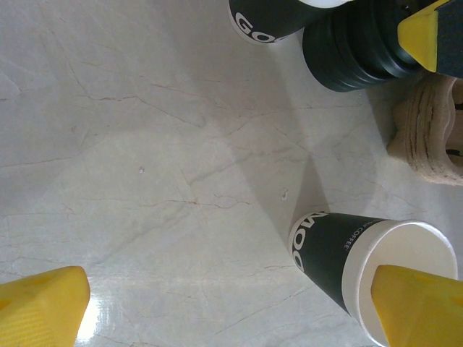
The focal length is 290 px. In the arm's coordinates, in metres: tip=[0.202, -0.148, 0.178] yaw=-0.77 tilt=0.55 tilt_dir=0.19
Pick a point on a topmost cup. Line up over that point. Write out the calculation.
Topmost cup: at (261, 21)
Going straight down, the gripper lands at: (166, 213)
Offset right in the image ≈ 0.067 m
Offset up in the image ≈ 0.151 m
Image right, in the arm's axes = (cos(yaw), sin(yaw)) = (cos(-0.77), sin(-0.77)) = (0.718, -0.696)
Image up, in the arm's axes = (-sin(yaw), cos(yaw)) = (0.696, 0.718)
Move = offset right · image right + offset up · image up = 0.067 · (0.718, -0.696) + 0.151 · (0.696, 0.718) = (0.153, 0.062) m
Target = tip + move = (0.202, -0.148) + (0.153, 0.062) = (0.355, -0.086) m
Distance to move = √(0.153² + 0.062²) = 0.165 m
Lined up before the move (within 0.02 m)? 0.165 ≥ 0.02, so no
